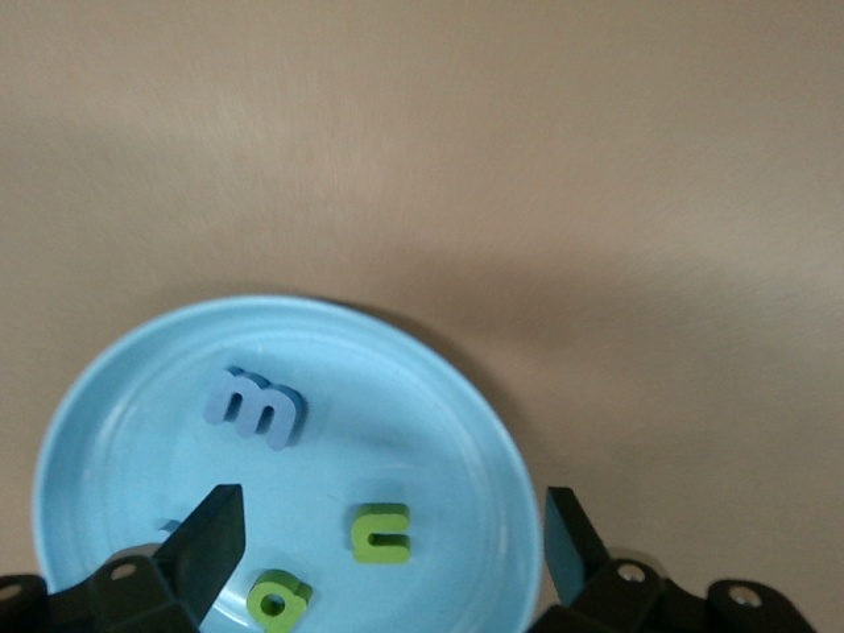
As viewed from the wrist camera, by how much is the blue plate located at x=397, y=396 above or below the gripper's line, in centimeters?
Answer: 2.9 up
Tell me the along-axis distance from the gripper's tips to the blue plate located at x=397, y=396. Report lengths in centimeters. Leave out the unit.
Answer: 4.3
